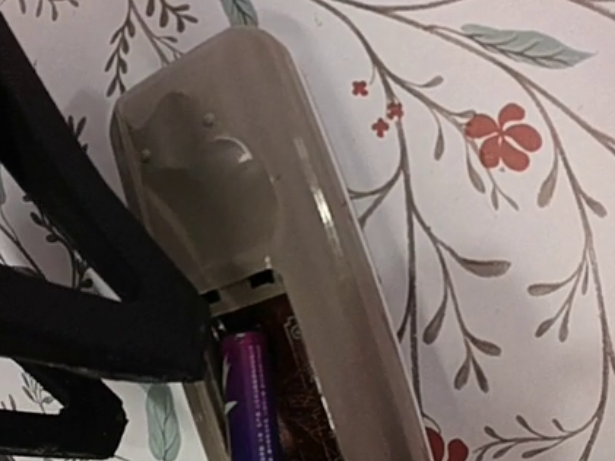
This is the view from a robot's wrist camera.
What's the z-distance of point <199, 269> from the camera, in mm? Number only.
99
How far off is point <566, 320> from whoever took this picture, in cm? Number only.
9.4
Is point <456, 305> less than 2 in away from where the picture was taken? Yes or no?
No
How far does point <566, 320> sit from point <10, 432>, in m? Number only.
0.126
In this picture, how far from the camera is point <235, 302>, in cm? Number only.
9.8
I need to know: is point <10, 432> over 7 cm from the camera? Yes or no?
Yes
